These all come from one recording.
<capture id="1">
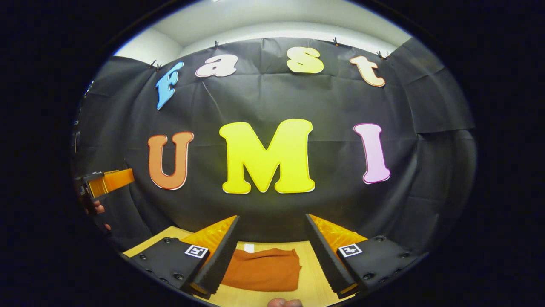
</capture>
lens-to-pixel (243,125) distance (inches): 19.5
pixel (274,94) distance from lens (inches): 20.6
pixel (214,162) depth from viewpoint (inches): 19.1
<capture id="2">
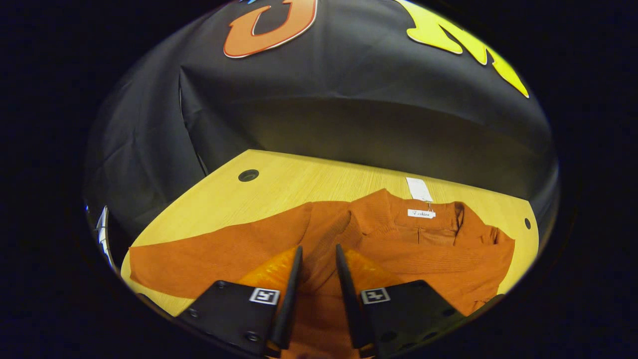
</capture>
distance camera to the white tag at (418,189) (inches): 12.3
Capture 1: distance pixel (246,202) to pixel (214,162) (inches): 8.2
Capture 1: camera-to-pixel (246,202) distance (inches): 18.7
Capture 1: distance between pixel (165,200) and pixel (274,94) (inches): 30.0
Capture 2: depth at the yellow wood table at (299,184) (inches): 13.6
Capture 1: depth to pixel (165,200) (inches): 18.9
